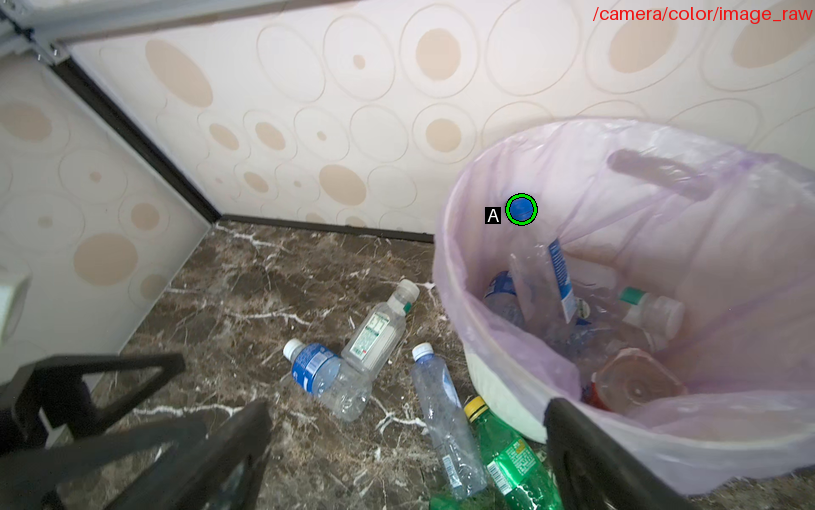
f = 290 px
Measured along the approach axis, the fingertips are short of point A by 0.255m.
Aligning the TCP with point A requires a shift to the right.
